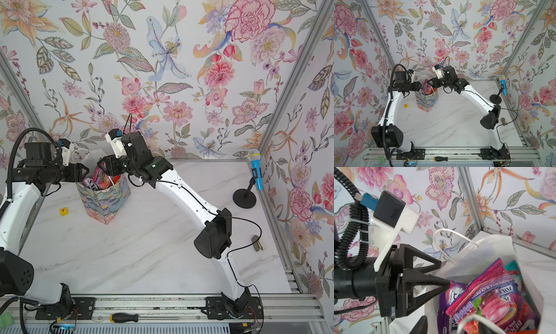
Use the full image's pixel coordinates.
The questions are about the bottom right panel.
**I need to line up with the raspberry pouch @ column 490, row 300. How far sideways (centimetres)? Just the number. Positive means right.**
+7.3

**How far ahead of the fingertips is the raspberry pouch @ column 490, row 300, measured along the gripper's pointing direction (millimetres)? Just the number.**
84

